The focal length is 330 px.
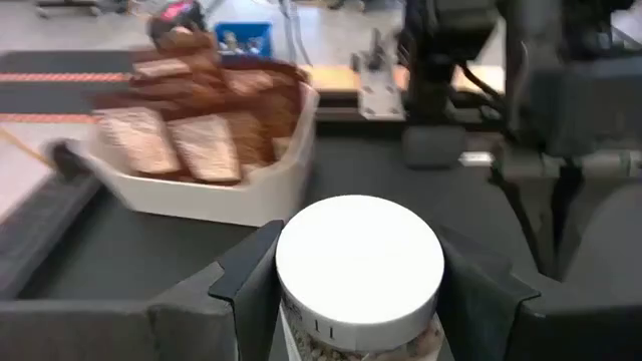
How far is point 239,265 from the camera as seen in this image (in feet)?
0.241

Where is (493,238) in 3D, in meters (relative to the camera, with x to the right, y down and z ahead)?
(0.153, 0.049, 0.292)

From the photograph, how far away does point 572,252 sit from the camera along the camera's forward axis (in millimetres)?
202

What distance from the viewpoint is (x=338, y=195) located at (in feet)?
1.094

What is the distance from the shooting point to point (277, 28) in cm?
287.9

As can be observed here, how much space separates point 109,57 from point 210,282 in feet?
10.539

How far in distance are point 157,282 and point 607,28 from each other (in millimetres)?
357

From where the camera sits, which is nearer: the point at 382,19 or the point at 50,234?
the point at 50,234

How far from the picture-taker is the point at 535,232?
0.205 m

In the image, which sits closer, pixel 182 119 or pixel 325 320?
pixel 325 320

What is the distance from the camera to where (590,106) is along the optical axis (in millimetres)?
150

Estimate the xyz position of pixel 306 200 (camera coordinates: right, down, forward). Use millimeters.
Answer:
(-17, 16, 331)

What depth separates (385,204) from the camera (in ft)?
0.333

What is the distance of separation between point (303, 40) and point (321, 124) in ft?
8.495

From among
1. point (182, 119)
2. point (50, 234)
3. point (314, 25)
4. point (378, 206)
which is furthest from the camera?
point (314, 25)

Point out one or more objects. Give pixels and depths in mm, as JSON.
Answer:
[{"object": "round white lid", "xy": [359, 263], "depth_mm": 85}]

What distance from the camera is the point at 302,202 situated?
32.8cm

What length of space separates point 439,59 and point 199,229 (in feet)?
0.990
